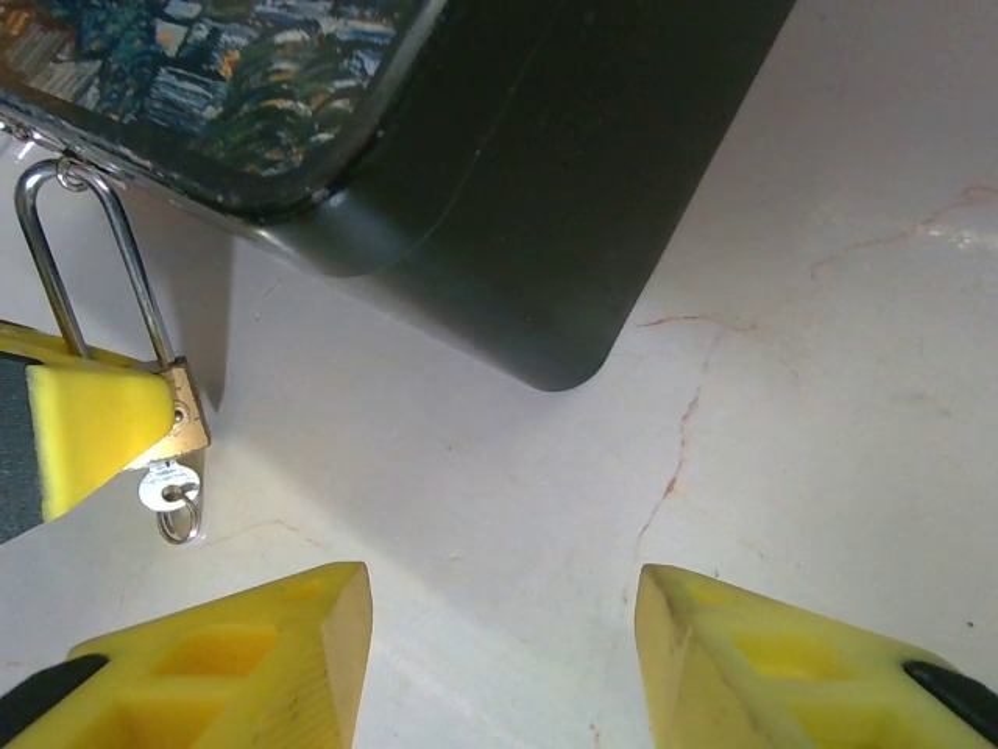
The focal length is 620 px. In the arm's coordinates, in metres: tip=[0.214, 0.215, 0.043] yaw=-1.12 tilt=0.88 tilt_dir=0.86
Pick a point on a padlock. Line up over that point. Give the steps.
Padlock: pixel (183, 417)
Spot straight below the gripper: (575, 589)
Gap right in the image ≈ -0.109 m
Gap up in the image ≈ 0.044 m
Image right, in the arm's axes = (cos(yaw), sin(yaw)) = (cos(-1.12), sin(-1.12)) = (0.436, -0.900)
Image up, in the arm's axes = (-sin(yaw), cos(yaw)) = (0.900, 0.436)
Move = gap right × image right + gap up × image up = -0.109 × (0.436, -0.900) + 0.044 × (0.900, 0.436) = (-0.008, 0.117) m
New position = tip + move = (0.214, 0.215) + (-0.008, 0.117) = (0.206, 0.332) m
Distance to move = √((-0.008)² + 0.117²) = 0.117 m
Already lined up (within 0.02 m)? 0.117 ≥ 0.02, so no
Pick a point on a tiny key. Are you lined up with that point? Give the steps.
Tiny key: pixel (161, 492)
Spot straight below the gripper: (575, 589)
Gap right in the image ≈ -0.124 m
Gap up in the image ≈ 0.024 m
Image right, in the arm's axes = (cos(yaw), sin(yaw)) = (cos(-1.12), sin(-1.12)) = (0.436, -0.900)
Image up, in the arm's axes = (-sin(yaw), cos(yaw)) = (0.900, 0.436)
Move = gap right × image right + gap up × image up = -0.124 × (0.436, -0.900) + 0.024 × (0.900, 0.436) = (-0.032, 0.122) m
New position = tip + move = (0.214, 0.215) + (-0.032, 0.122) = (0.182, 0.337) m
Distance to move = √((-0.032)² + 0.122²) = 0.126 m
Lined up (within 0.02 m)? 0.126 ≥ 0.02, so no
